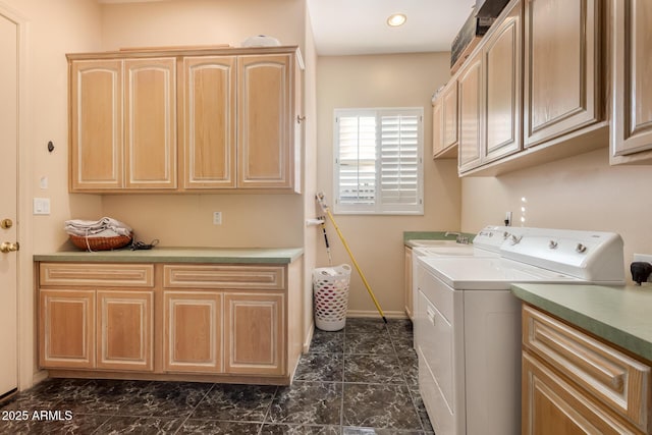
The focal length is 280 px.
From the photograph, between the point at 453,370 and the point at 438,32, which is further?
the point at 438,32

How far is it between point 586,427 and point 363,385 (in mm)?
1375

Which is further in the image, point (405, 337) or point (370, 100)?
point (370, 100)

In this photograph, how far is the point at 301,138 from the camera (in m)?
2.32

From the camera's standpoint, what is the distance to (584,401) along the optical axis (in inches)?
30.3

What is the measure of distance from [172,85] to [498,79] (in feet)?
7.30

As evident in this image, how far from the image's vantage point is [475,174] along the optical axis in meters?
2.22

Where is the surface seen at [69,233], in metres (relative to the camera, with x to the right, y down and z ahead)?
(-1.85, 0.12, 2.03)

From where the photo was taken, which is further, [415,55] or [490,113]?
[415,55]

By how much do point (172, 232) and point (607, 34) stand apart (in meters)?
2.80

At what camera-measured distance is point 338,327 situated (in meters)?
2.81

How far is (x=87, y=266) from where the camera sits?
1.91 meters

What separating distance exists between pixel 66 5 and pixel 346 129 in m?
2.53

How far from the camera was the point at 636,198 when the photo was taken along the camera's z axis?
1.19 metres

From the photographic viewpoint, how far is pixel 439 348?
132 cm

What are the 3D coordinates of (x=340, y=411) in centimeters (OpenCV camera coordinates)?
(9, 116, 168)

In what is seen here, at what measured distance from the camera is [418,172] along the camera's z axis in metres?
3.16

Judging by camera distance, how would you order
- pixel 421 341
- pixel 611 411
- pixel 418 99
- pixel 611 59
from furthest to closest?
1. pixel 418 99
2. pixel 421 341
3. pixel 611 59
4. pixel 611 411

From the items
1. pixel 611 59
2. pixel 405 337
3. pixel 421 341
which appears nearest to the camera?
pixel 611 59

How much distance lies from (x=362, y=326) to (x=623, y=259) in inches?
85.8

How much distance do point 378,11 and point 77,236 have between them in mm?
3032

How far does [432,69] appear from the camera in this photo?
3.12m

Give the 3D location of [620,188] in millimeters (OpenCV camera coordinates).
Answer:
(1315, -127, 1250)
